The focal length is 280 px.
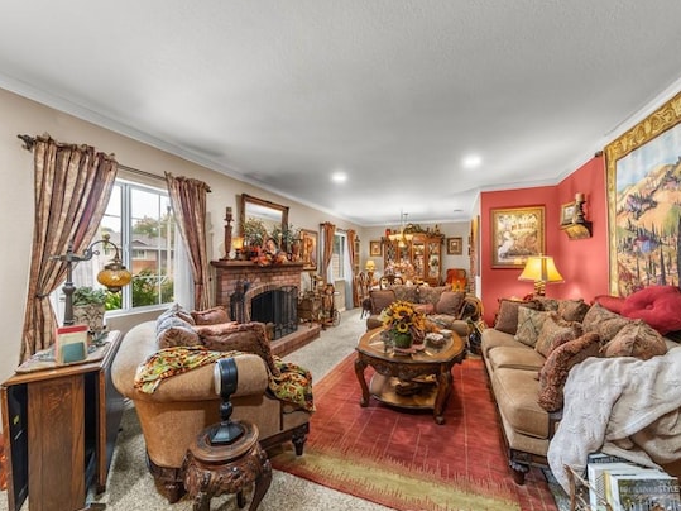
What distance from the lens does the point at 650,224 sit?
209cm

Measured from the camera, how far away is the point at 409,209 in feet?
21.6

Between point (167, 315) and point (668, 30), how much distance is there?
3.67 metres

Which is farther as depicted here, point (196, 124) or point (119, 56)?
point (196, 124)

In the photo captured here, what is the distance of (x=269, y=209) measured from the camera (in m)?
4.69

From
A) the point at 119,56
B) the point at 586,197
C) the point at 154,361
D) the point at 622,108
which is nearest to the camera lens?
the point at 154,361

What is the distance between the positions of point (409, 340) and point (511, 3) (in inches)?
93.2

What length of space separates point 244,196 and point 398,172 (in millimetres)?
2276

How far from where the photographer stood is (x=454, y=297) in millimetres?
4774

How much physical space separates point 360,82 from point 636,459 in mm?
2687

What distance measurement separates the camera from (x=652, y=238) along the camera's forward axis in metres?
2.06

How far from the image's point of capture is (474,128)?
259cm

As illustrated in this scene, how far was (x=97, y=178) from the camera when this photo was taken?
247 cm

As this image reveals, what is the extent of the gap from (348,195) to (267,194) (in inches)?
59.8

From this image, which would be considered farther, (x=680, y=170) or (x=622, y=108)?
(x=622, y=108)

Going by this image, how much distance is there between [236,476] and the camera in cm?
131

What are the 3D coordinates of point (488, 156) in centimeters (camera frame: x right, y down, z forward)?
(179, -119, 325)

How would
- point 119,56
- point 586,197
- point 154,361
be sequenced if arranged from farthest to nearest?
point 586,197 → point 119,56 → point 154,361

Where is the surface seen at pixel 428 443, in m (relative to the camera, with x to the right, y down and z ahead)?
(0.68, 1.42, 2.04)

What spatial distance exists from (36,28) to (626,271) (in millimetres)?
4550

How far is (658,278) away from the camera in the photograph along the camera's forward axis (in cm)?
200

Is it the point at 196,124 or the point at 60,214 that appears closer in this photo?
the point at 60,214

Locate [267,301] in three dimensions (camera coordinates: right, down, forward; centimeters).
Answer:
(-115, 74, 446)
